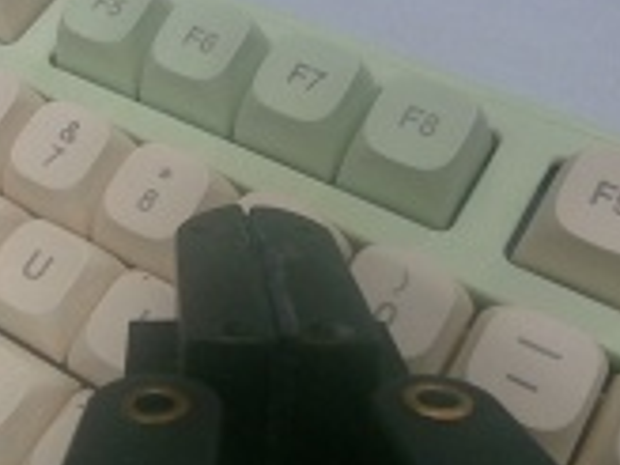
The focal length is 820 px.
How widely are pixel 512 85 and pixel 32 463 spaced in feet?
0.422

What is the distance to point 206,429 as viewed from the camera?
0.066m

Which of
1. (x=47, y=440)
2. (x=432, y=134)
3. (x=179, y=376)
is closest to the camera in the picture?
(x=179, y=376)

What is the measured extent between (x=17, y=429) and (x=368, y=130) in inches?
2.57

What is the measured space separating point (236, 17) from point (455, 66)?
67 millimetres

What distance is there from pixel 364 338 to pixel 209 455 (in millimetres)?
20

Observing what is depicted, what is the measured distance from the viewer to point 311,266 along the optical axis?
0.089 m

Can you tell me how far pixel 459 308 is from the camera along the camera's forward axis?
11.1 centimetres

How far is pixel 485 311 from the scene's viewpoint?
11.2 cm

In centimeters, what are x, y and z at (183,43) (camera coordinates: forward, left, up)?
(13.4, 2.1, 3.1)

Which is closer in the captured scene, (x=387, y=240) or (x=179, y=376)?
(x=179, y=376)

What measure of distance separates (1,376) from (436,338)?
59 mm

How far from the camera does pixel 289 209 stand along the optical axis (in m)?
0.122

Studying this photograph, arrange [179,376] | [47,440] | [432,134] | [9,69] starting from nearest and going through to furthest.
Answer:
[179,376], [47,440], [432,134], [9,69]

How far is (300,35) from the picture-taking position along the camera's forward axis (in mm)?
132

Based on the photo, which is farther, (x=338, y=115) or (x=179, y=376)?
(x=338, y=115)

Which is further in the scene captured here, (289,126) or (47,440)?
(289,126)

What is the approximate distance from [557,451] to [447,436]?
0.042 m

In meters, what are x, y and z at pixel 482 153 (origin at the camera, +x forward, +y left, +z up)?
(0.130, -0.025, 0.012)

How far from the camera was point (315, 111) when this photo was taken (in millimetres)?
126

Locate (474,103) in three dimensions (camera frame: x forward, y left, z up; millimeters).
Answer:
(125, -23, 18)

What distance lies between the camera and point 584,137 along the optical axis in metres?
0.133

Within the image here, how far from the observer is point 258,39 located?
0.135 metres
